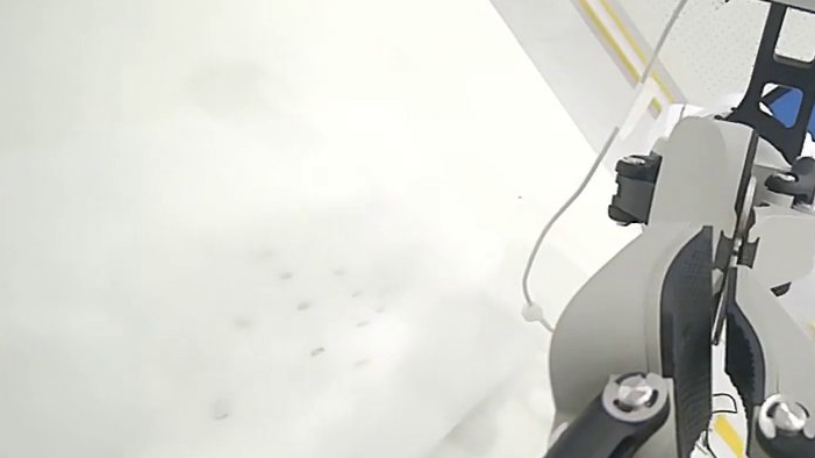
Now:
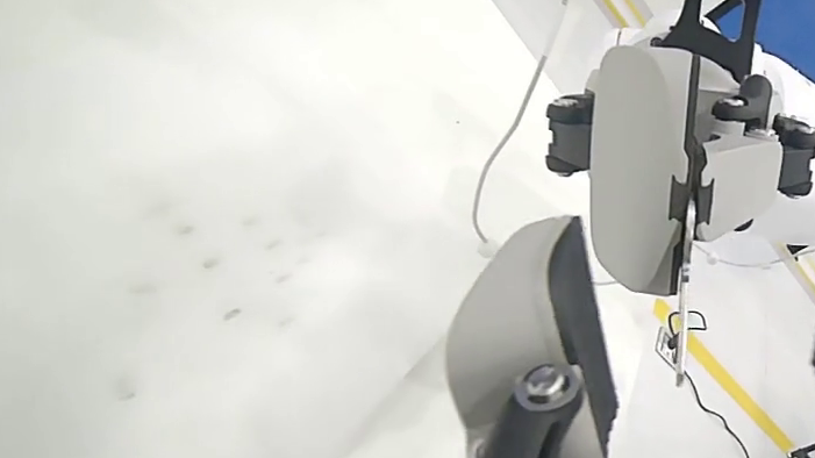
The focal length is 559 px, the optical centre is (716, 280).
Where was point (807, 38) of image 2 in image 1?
out of view
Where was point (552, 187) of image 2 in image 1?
[597, 260]
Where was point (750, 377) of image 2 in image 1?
out of view
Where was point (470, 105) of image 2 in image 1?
[528, 183]
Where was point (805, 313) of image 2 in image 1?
out of view
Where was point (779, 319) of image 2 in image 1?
hidden
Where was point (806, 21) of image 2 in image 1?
out of view
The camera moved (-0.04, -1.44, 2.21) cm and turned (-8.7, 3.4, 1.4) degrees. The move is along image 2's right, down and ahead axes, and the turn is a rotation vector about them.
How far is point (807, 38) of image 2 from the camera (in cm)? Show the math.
Same point in image 1: out of view, so can't triangulate
Estimated depth ≈ 283.1 cm
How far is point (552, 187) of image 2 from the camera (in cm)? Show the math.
Same point in image 1: (597, 260)
Lens distortion: small
With the camera's turn undone = (597, 260) rotated by (8.7, -3.4, -1.4) degrees = (558, 176)
Parallax in y = 176 - 187 = -11 px
Pixels from centre = 176 - 280 = -104 px
Depth = (focal length * move down - pixels from centre * move ahead) / parallax = (559 * (-1.44) - (-104) * 2.21) / (-11) = (-804.96 - (-229.84)) / (-11) = -575.12 / (-11) = 52.3 cm
